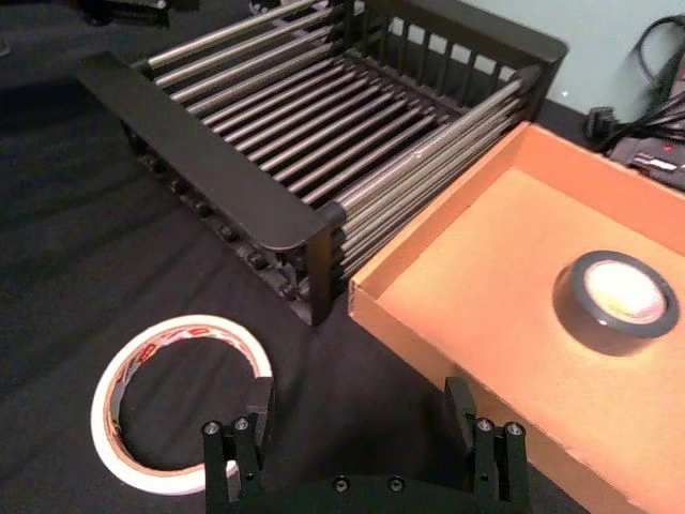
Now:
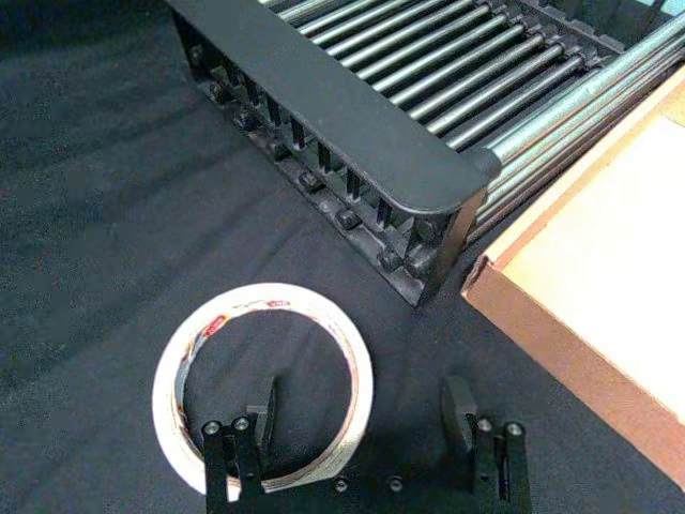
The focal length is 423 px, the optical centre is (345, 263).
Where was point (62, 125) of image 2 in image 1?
[19, 197]
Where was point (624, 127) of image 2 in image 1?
[464, 179]
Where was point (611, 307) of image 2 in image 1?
[466, 316]
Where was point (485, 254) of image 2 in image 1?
[352, 279]
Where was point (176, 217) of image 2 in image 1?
[116, 268]
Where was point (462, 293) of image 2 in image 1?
[350, 314]
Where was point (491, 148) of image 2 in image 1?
[341, 200]
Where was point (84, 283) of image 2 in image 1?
[35, 326]
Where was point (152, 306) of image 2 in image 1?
[94, 341]
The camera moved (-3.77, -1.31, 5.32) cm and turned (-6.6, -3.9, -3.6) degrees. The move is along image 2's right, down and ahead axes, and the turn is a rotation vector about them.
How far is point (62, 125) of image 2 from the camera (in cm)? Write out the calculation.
Match in image 1: (19, 197)
Lens distortion: small
With the camera's turn undone = (19, 197) rotated by (6.6, 3.9, 3.6) degrees = (61, 131)
Disparity in y = 131 - 125 = 6 px, too small to triangulate
Depth by eye ≈ 26.9 cm
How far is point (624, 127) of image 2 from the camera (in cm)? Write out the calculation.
Match in image 1: (464, 179)
Lens distortion: small
With the camera's turn undone = (464, 179) rotated by (6.6, 3.9, 3.6) degrees = (507, 133)
Disparity in x = 507 - 624 = -117 px
Pixels from centre = 507 - 345 = 162 px
Depth = (focal length * move right - pixels from centre * move ahead) / disparity = (423 * (-3.77) - 162 * 5.32) / (-117) = (-1594.71 - 861.84) / (-117) = -2456.55 / (-117) = 21.0 cm
